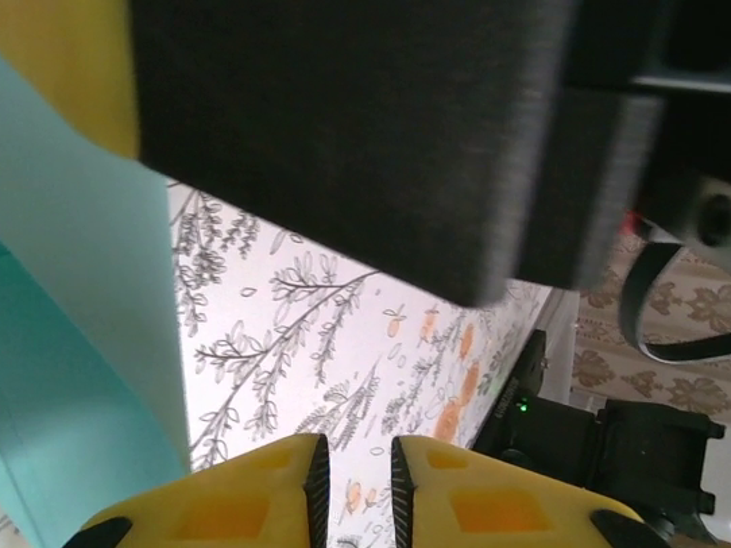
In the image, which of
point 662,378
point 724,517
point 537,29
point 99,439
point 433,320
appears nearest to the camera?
point 537,29

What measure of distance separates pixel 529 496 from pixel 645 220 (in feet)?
0.131

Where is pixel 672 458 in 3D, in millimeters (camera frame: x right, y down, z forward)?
(199, 119, 345)

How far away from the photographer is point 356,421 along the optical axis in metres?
0.219

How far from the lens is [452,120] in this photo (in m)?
0.040

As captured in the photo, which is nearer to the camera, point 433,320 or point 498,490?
point 498,490

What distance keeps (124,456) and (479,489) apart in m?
0.088

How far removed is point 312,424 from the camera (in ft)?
0.623

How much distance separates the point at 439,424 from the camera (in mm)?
309

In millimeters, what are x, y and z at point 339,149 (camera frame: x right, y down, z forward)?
(-2, -10, 41)

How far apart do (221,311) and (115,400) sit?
3.5 centimetres

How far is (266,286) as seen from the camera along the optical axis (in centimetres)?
15.4

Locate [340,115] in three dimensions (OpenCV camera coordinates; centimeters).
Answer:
(-0.2, -1.2, 4.0)

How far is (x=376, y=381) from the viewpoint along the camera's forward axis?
22.9 cm

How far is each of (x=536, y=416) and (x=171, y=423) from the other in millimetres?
343

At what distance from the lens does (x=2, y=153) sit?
86 millimetres

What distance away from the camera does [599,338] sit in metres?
0.718

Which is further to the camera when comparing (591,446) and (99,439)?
(591,446)

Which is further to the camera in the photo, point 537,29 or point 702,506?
point 702,506

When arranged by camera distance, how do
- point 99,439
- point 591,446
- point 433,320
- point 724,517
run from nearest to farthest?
1. point 99,439
2. point 433,320
3. point 724,517
4. point 591,446

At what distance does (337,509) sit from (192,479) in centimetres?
16.2

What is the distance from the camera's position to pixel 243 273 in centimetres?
14.4

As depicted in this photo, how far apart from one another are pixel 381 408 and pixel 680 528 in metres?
0.241
